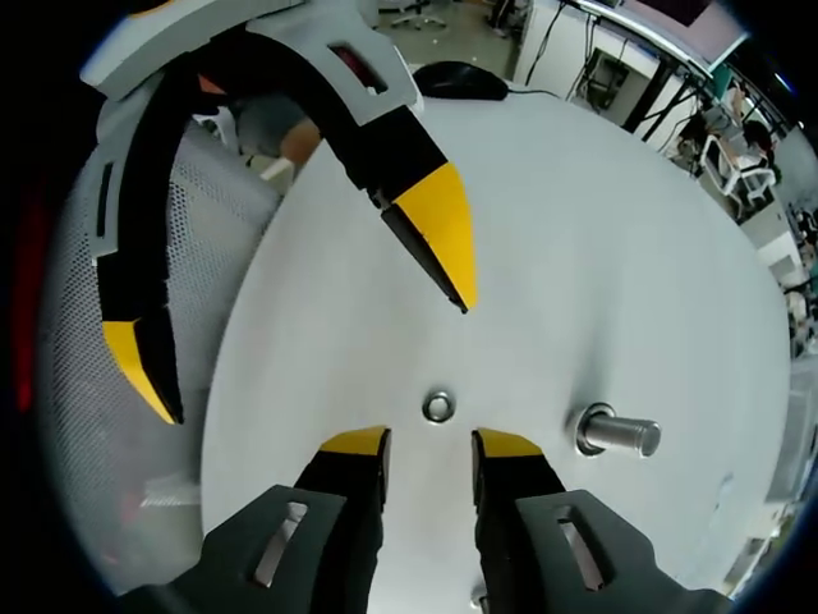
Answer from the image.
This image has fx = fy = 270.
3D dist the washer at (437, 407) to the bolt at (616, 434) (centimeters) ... 10.6
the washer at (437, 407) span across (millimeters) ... 19
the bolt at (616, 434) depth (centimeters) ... 10.4
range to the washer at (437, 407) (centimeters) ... 15.3
